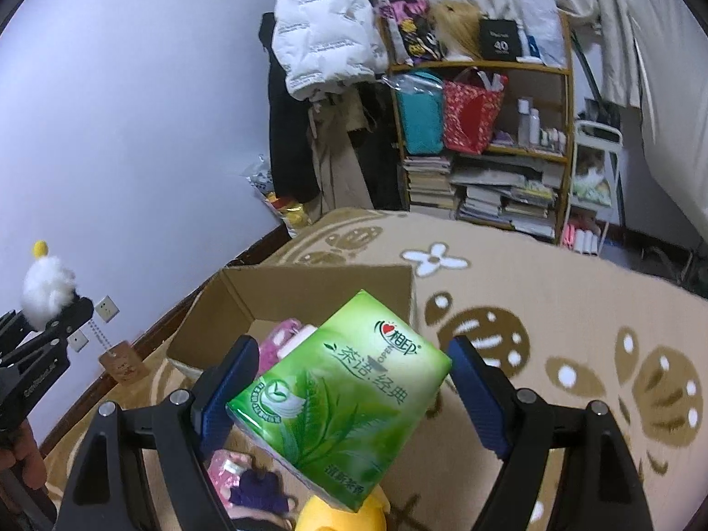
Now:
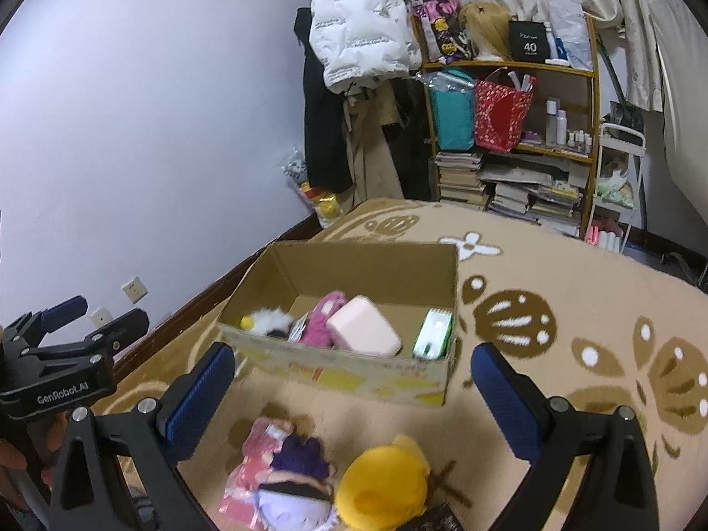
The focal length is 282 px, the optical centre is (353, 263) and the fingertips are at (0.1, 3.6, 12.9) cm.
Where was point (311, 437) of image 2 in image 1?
[269, 471]
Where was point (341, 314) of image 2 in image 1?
[293, 344]
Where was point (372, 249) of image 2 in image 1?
[323, 273]
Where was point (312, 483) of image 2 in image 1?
[271, 519]
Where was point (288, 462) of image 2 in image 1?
[246, 497]
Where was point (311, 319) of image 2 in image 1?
[262, 349]
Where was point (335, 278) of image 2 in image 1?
[288, 302]
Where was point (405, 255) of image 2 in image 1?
[357, 278]
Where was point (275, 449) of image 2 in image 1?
[234, 484]
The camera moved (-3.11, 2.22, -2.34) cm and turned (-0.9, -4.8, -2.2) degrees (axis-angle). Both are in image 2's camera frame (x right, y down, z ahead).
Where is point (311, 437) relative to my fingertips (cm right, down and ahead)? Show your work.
In image 1: (269, 471)
Lens distortion: too large to triangulate
Depth: about 25.0 cm
Right of the camera: about -4.3 cm
Down from the camera: about 18.1 cm
Offset = (right, down, depth) - fingertips = (-4.3, 18.1, 25.0) - (0.1, 3.6, 12.9) = (-4.4, 14.5, 12.1) cm
Would the fingertips close on that exact spot? no
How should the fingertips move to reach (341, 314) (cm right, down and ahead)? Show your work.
In image 1: (293, 344)
Lens distortion: too large to triangulate
Depth: about 30.5 cm
Right of the camera = (x - centre x) * depth / focal length = (341 - 353) * 30.5 / 282 = -1.3 cm
Down from the camera = (y - centre y) * depth / focal length = (314 - 263) * 30.5 / 282 = 5.5 cm
Offset = (right, down, depth) - fingertips = (-1.3, 5.5, 30.5) - (0.1, 3.6, 12.9) = (-1.4, 1.9, 17.6) cm
Would the fingertips close on that exact spot? no
